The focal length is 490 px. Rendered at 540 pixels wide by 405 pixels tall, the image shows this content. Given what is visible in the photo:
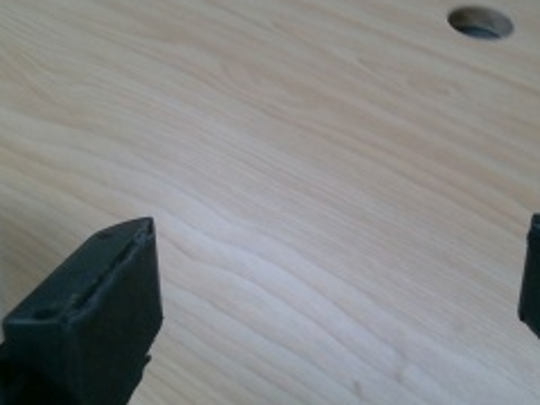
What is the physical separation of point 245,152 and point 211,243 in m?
0.063

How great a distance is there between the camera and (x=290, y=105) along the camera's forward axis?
0.305m

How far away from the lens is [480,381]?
0.635 ft

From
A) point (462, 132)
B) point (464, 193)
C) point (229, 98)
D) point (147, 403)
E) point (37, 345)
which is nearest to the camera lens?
point (37, 345)

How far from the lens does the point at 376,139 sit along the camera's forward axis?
11.19 inches

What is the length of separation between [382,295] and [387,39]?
20.8 centimetres

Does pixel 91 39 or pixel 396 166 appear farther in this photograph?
pixel 91 39

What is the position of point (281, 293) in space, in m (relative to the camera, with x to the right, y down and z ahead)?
(0.005, 0.041, 0.222)

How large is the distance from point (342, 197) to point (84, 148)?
0.149 meters

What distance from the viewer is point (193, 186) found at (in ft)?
0.868

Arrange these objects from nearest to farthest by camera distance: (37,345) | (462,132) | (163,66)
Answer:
(37,345)
(462,132)
(163,66)

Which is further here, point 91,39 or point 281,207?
point 91,39

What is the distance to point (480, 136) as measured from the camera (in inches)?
11.19

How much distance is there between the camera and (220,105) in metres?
0.307

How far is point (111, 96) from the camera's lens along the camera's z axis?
0.314 meters

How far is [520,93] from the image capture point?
30.9cm

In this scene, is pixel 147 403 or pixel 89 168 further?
pixel 89 168

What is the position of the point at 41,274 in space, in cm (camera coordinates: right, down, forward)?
(-10.5, 3.4, 23.1)

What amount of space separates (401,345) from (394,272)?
36mm

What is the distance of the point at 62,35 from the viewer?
1.182 ft

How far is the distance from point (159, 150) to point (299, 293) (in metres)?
0.120

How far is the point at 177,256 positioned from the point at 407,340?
0.368 feet

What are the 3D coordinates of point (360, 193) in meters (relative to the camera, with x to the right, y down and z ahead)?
(0.048, -0.005, 0.258)
